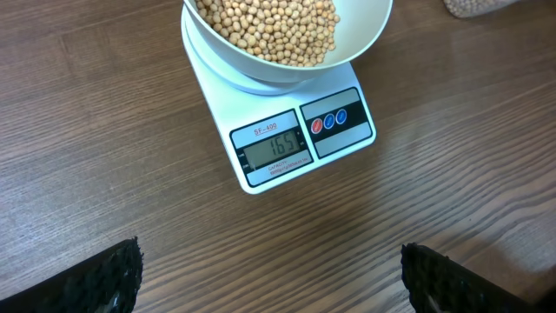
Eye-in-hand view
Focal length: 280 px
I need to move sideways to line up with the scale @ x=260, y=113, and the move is 17 mm left.
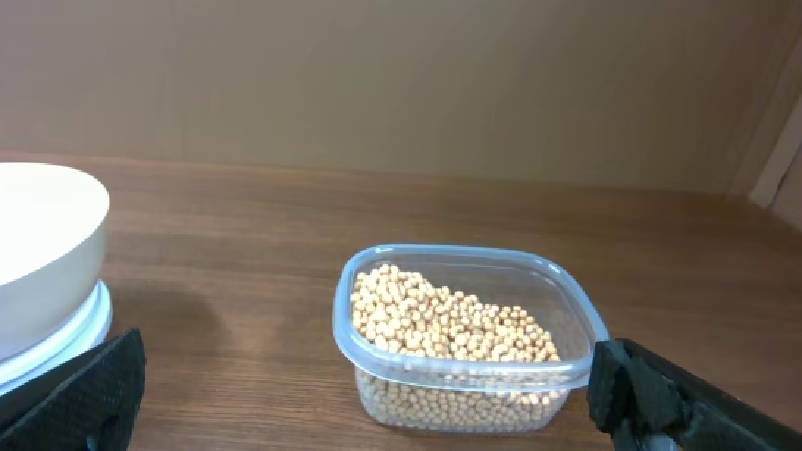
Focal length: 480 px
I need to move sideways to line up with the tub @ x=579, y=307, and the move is 128 mm right.
